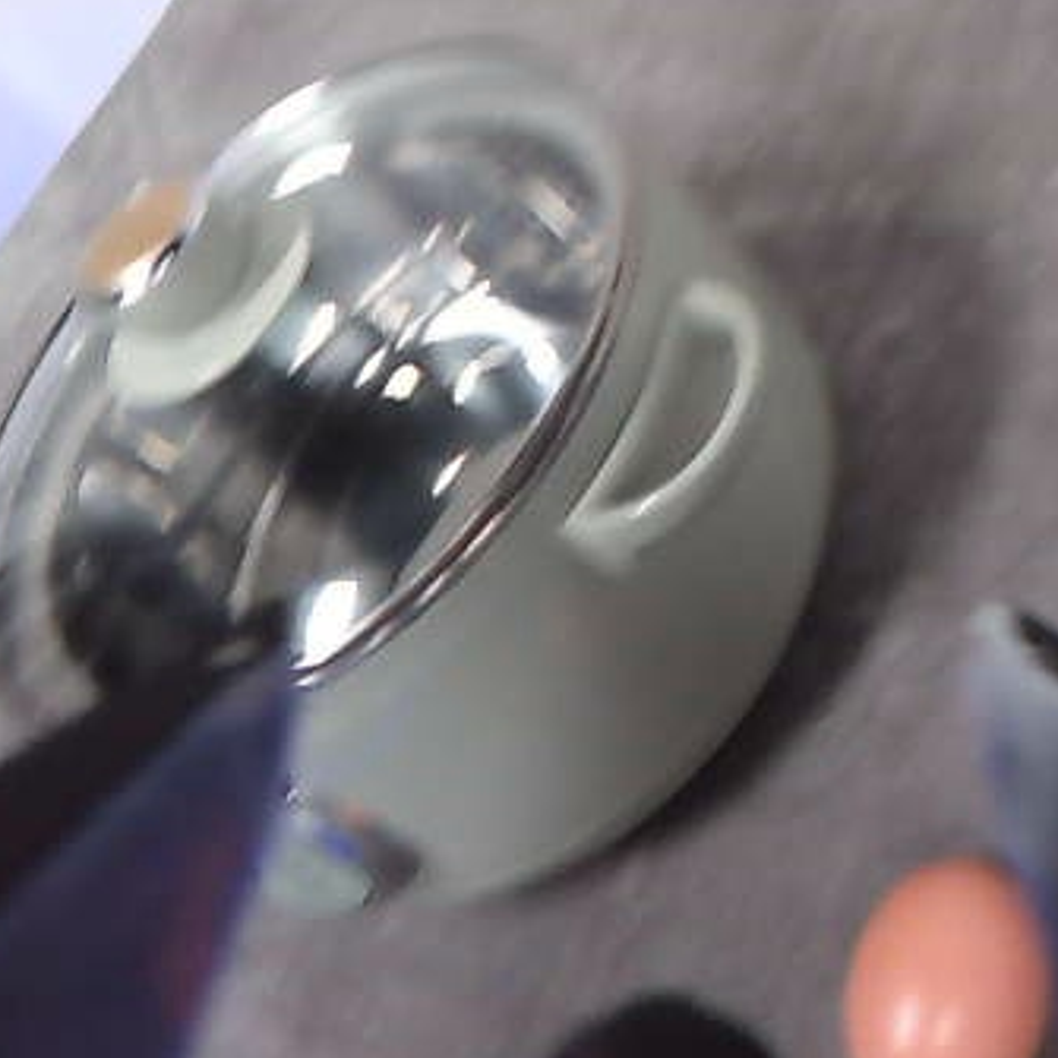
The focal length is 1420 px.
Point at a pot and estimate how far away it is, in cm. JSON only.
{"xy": [551, 554], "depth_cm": 33.0}
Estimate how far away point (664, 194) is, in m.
0.369
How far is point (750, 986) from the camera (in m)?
0.373
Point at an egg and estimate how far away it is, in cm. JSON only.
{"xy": [949, 990], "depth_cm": 31.9}
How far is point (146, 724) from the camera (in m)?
0.101
